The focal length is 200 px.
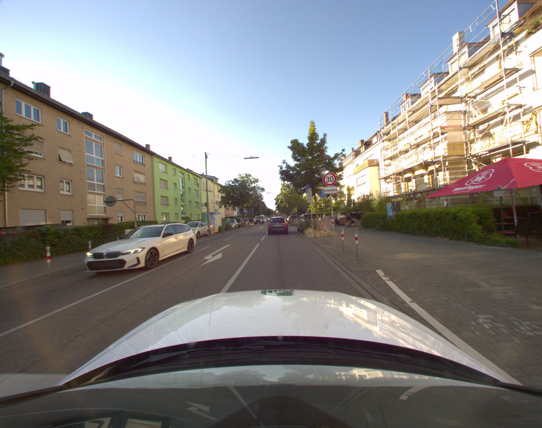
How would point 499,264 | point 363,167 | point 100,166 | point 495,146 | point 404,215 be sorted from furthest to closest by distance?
point 363,167 → point 100,166 → point 495,146 → point 404,215 → point 499,264

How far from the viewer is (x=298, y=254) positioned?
7.70 metres

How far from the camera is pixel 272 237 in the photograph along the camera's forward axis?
14.7 meters

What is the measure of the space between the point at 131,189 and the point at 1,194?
1981 centimetres

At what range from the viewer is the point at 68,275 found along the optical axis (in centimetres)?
649

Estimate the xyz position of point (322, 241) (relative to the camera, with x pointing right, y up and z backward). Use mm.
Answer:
(2568, -1509, -10844)

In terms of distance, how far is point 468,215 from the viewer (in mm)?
6933

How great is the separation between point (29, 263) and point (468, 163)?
86.8 feet

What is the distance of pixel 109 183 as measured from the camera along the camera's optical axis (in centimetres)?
2287

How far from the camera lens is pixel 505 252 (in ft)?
18.6

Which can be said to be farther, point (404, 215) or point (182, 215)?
point (182, 215)

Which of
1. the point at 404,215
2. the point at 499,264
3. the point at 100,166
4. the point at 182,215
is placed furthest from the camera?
the point at 182,215

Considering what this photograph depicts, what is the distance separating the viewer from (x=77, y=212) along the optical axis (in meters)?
19.1

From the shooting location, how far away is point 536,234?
8770mm

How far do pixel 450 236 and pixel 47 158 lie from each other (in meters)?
27.7

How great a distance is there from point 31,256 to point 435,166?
2393 centimetres

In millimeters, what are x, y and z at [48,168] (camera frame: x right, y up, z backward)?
(-18778, 3644, -16800)

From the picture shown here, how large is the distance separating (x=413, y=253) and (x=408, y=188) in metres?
16.4

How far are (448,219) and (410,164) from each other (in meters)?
11.8

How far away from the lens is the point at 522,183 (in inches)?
251

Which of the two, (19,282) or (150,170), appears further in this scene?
(150,170)

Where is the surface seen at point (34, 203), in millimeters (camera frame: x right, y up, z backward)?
(-18628, 744, -15702)

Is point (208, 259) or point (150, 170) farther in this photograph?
point (150, 170)
